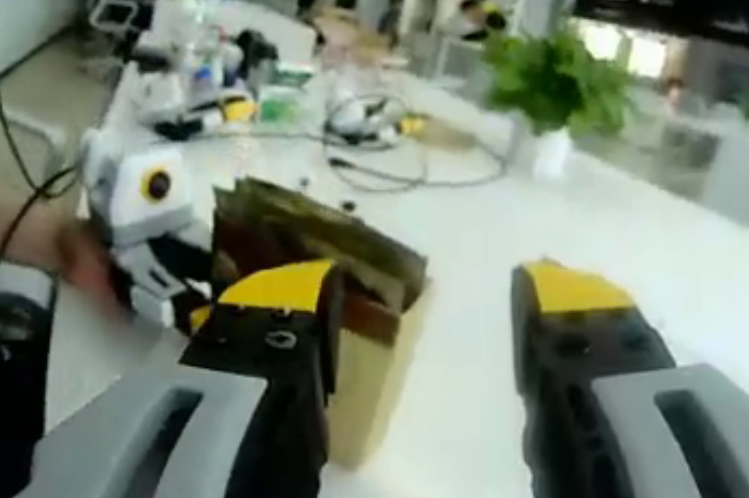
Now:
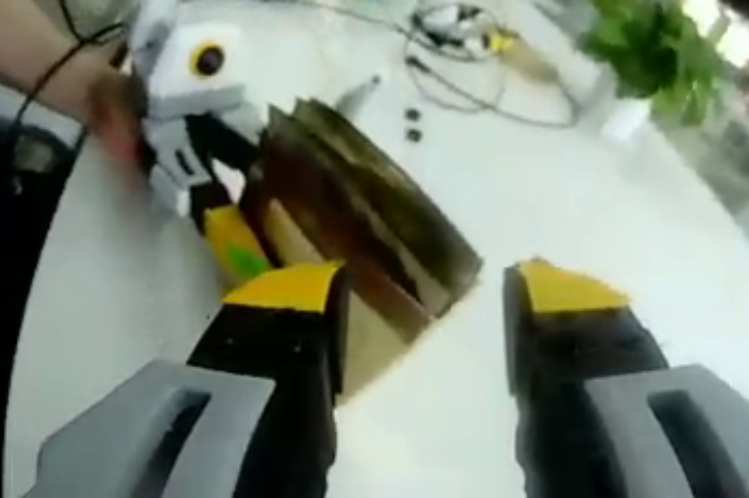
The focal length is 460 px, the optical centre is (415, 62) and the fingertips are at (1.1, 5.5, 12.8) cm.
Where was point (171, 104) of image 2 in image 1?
[132, 230]
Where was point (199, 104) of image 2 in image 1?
[157, 227]
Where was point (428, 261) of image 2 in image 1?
[382, 264]
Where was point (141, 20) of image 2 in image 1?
[90, 158]
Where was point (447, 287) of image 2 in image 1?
[402, 279]
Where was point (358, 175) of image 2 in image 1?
[304, 223]
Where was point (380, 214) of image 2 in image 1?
[328, 240]
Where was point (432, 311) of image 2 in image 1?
[397, 307]
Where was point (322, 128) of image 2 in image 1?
[263, 193]
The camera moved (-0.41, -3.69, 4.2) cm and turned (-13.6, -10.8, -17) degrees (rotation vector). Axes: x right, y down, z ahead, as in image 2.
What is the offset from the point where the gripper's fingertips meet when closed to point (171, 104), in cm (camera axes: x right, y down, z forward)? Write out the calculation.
Match in image 1: (132, 230)
Lens distortion: too large to triangulate
Estimated depth ≈ 26.1 cm
Right of the camera ≈ -15.5 cm
Down from the camera ≈ 2.7 cm
Offset = (right, down, depth) - fingertips = (-15.5, 2.7, 26.1) - (1.1, 5.5, 12.8) = (-16.6, -2.8, 13.3) cm
Between the fingers? no
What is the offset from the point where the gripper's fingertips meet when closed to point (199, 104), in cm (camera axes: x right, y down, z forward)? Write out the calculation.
Match in image 1: (157, 227)
Lens distortion: too large to triangulate
Estimated depth ≈ 27.8 cm
Right of the camera ≈ -14.2 cm
Down from the camera ≈ 2.8 cm
Offset = (right, down, depth) - fingertips = (-14.2, 2.8, 27.8) - (1.1, 5.5, 12.8) = (-15.3, -2.7, 15.0) cm
Between the fingers? no
